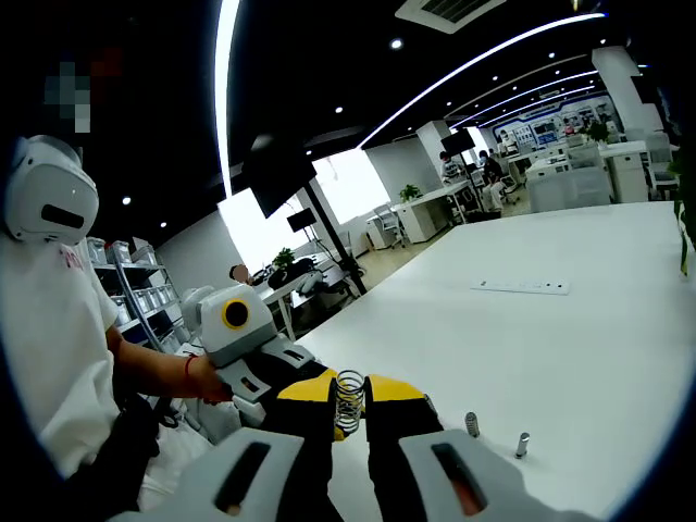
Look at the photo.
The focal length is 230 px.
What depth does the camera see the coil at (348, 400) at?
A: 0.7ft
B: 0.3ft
B
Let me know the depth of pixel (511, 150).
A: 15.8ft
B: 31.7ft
A
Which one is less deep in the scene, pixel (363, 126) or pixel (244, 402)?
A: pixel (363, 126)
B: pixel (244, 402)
B
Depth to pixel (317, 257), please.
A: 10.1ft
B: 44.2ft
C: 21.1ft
A
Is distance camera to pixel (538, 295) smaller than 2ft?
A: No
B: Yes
B
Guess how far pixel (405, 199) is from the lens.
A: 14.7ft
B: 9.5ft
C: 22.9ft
A
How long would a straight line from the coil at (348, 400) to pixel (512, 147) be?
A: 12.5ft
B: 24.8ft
B
